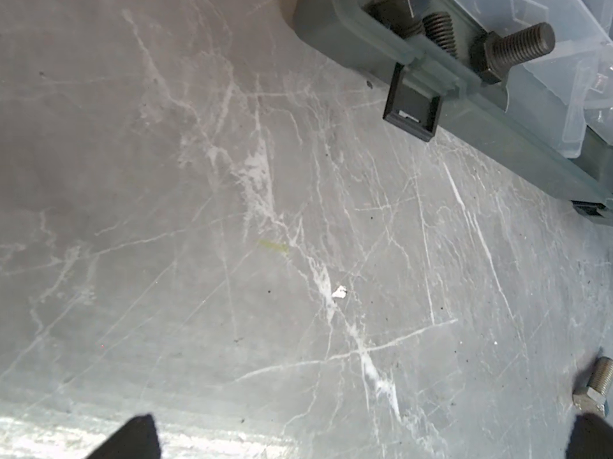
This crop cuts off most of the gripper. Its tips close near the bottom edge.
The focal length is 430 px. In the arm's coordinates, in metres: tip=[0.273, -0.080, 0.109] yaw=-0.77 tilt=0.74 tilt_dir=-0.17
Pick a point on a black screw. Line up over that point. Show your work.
Black screw: at (497, 53)
Spot straight below the gripper: (213, 315)
Gap right in the image: about 0.150 m
Gap up in the image: about 0.114 m
Image right, in the arm's axes = (cos(yaw), sin(yaw)) = (cos(-0.77), sin(-0.77)) = (0.718, -0.696)
Image up, in the arm's axes = (-sin(yaw), cos(yaw)) = (0.696, 0.718)
Move = gap right * image right + gap up * image up = 0.150 * (0.718, -0.696) + 0.114 * (0.696, 0.718) = (0.187, -0.023) m
New position = tip + move = (0.273, -0.080) + (0.187, -0.023) = (0.460, -0.103) m
Length of the move = sqrt(0.187^2 + (-0.023)^2) = 0.188 m
Lined up already (within 0.02 m)? 0.188 >= 0.02, so no
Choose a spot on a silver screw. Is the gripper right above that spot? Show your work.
Silver screw: at (587, 398)
Spot straight below the gripper: (213, 315)
Gap right in the image: about 0.295 m
Gap up in the image: about -0.123 m
Image right, in the arm's axes = (cos(yaw), sin(yaw)) = (cos(-0.77), sin(-0.77)) = (0.718, -0.696)
Image up, in the arm's axes = (-sin(yaw), cos(yaw)) = (0.696, 0.718)
Move = gap right * image right + gap up * image up = 0.295 * (0.718, -0.696) + (-0.123) * (0.696, 0.718) = (0.126, -0.294) m
New position = tip + move = (0.273, -0.080) + (0.126, -0.294) = (0.399, -0.374) m
Length of the move = sqrt(0.126^2 + (-0.294)^2) = 0.320 m
Lined up (within 0.02 m)? 0.320 >= 0.02, so no
